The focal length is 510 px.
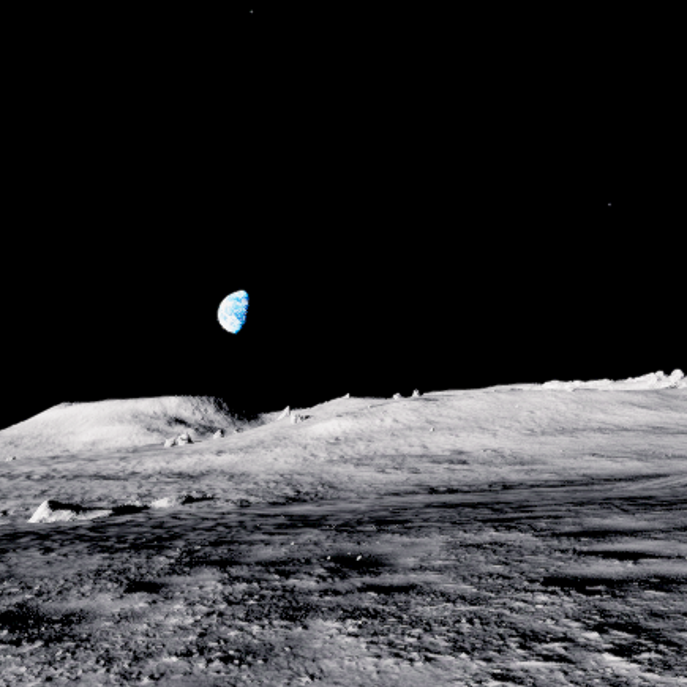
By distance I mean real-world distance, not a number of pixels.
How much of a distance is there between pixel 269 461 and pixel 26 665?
200 ft

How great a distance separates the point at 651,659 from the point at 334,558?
378 centimetres

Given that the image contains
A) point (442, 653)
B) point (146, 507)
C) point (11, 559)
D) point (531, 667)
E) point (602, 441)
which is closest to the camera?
point (531, 667)

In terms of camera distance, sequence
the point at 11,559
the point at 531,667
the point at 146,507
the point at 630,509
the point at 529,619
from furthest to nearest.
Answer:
the point at 146,507
the point at 11,559
the point at 630,509
the point at 529,619
the point at 531,667

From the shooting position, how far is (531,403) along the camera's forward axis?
75256mm

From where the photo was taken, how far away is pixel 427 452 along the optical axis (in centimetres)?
5479

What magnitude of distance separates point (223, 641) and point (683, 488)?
9.51 meters

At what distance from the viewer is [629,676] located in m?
1.84

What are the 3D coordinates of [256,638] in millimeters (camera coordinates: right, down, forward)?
(-463, 1635, 2827)

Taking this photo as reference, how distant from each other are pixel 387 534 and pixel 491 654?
4957 mm

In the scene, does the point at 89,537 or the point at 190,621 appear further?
the point at 89,537

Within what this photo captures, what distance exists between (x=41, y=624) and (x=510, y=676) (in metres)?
3.23

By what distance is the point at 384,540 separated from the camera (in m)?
6.35

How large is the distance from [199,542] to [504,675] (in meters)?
7.10

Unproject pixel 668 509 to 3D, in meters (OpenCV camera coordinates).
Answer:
(4.12, 2.13, 6.10)

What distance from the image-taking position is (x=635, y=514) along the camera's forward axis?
602cm

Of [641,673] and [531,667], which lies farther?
[531,667]

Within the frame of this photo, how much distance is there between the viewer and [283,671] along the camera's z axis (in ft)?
7.53

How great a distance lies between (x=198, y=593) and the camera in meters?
4.20

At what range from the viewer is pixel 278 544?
702 centimetres

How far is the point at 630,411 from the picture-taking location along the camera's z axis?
2608 inches

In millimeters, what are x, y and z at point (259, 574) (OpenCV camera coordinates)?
(-760, 2183, 4813)

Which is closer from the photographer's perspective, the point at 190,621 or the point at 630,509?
the point at 190,621
